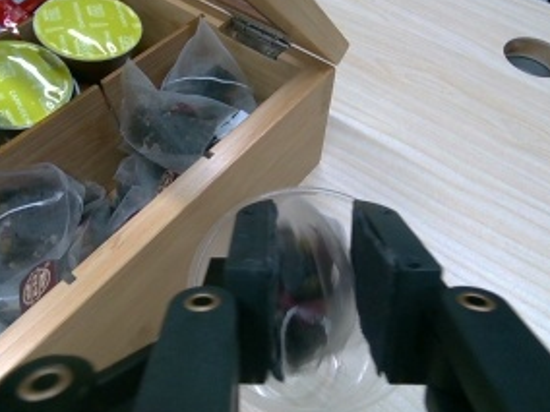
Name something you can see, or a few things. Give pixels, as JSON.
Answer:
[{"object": "cup", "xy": [306, 294]}, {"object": "tea bag", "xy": [299, 327]}]

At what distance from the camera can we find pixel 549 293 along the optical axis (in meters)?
0.22

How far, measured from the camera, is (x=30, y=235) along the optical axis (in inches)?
6.82

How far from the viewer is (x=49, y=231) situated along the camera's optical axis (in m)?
0.17

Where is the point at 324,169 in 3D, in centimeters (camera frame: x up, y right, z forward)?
(2.3, 3.1, 26.8)

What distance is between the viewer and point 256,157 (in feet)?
0.61

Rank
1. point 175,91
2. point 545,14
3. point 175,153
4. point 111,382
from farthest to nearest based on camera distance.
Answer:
1. point 545,14
2. point 175,91
3. point 175,153
4. point 111,382

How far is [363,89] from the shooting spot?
0.31m

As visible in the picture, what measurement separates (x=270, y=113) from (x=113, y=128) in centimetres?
8.6

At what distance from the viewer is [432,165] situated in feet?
0.89

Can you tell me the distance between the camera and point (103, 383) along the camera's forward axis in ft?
0.20

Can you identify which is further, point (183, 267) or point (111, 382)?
point (183, 267)

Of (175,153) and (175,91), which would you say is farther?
(175,91)

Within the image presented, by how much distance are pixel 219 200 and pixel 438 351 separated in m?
0.12

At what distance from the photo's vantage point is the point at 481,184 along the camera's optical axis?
26.3 cm

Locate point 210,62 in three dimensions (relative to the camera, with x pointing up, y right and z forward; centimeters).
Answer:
(7.0, -3.2, 20.6)
